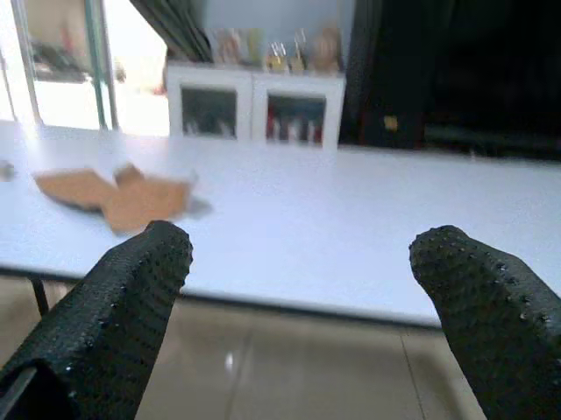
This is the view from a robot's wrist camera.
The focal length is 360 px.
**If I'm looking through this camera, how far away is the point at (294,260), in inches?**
Roughly 14.0 in

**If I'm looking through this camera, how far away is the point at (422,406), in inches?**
Roughly 36.4 in

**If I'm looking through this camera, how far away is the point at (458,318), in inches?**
Roughly 3.3 in

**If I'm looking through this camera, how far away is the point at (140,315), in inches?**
Roughly 2.8 in

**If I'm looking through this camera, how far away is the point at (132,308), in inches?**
Roughly 2.6 in

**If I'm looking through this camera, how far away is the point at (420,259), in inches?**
Roughly 3.9 in

